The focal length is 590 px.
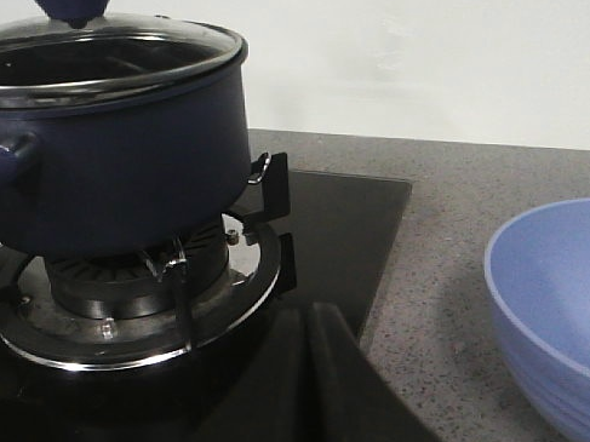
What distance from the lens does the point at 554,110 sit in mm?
549

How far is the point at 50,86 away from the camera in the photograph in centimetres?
25.7

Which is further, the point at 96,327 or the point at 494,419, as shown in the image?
the point at 96,327

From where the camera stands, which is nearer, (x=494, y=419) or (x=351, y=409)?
(x=351, y=409)

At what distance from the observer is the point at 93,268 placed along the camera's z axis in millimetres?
337

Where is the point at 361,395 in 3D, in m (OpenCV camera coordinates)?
(0.009, 0.024, 0.082)

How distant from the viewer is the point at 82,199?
28.7cm

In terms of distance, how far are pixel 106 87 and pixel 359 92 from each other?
36.5 cm

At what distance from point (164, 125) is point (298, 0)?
1.066 feet

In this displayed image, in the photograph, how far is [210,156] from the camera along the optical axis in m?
0.31

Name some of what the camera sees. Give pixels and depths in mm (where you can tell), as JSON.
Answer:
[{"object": "pot", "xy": [103, 166], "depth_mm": 280}, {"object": "glass lid", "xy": [79, 46]}]

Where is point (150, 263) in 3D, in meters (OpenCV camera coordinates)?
(-0.074, 0.022, 0.308)

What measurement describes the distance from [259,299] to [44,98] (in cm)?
16.5

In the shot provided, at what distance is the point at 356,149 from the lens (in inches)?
22.47

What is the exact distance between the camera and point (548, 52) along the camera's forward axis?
524 millimetres

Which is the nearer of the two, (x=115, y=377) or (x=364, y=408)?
(x=364, y=408)

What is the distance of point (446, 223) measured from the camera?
442 millimetres

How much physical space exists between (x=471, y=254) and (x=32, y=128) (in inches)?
11.14
